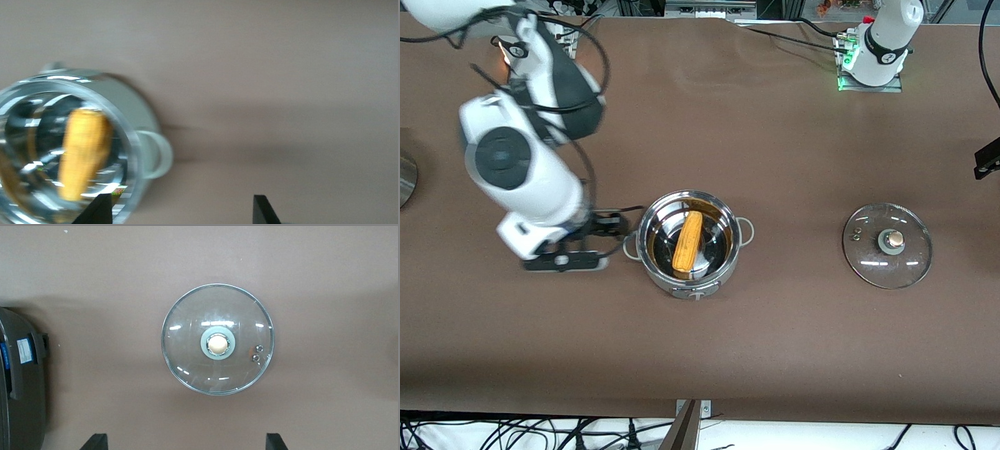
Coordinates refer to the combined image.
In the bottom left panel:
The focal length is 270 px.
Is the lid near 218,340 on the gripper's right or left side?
right
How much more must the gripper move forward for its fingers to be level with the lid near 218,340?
35.3 cm
